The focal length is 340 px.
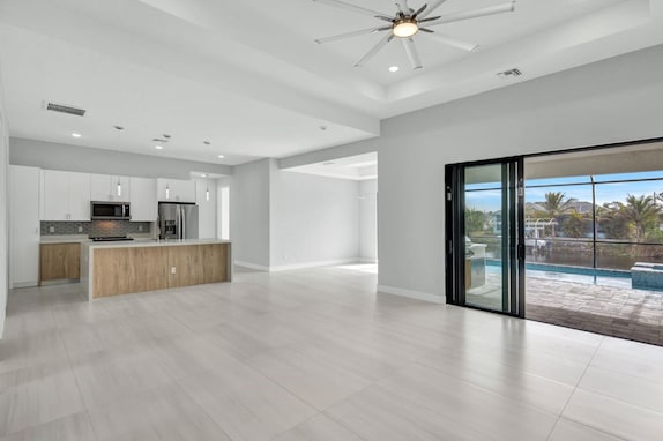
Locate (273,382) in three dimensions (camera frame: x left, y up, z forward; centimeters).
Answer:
(46, -127, 264)

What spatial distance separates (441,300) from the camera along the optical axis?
5157 millimetres

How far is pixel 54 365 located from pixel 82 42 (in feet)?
9.38

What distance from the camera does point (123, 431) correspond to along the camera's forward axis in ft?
6.65

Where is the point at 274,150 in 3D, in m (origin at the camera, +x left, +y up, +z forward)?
(1.26, 1.54, 7.53)

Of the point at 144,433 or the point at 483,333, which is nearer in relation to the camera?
the point at 144,433

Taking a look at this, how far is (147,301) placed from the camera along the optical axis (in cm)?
518

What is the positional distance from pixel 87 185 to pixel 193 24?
5.47m

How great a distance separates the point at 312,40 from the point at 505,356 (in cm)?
388

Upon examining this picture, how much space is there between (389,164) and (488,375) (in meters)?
3.85

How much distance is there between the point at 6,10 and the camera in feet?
8.91

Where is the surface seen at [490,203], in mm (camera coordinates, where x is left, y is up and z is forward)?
(-2225, 233, 4754)

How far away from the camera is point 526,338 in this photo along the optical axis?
3649 mm

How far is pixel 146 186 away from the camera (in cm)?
780

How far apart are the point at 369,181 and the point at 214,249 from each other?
5373 mm

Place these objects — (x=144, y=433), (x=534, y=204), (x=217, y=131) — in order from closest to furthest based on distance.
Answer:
(x=144, y=433) → (x=217, y=131) → (x=534, y=204)

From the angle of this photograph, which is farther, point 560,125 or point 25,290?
point 25,290

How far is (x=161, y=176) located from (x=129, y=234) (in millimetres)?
1574

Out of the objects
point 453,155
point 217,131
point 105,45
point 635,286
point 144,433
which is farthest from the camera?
point 635,286

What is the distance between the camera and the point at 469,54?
4.18 metres

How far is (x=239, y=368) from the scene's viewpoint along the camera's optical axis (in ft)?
9.45

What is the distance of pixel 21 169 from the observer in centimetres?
615

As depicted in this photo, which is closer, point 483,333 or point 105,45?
point 105,45
